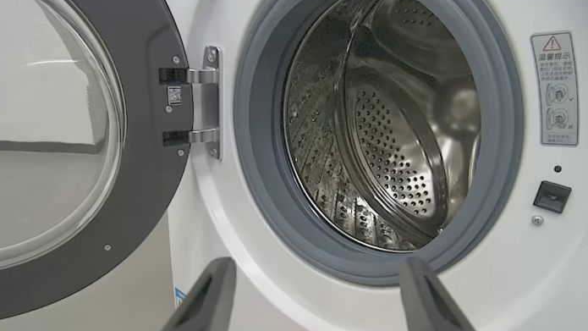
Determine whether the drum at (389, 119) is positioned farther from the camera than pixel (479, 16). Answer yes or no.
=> yes
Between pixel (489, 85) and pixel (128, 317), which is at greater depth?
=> pixel (128, 317)
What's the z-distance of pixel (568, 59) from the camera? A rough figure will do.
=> 314 mm
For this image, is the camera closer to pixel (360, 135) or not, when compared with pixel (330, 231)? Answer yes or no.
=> no
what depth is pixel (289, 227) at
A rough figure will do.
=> 537 mm
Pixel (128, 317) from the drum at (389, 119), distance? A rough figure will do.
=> 672 mm
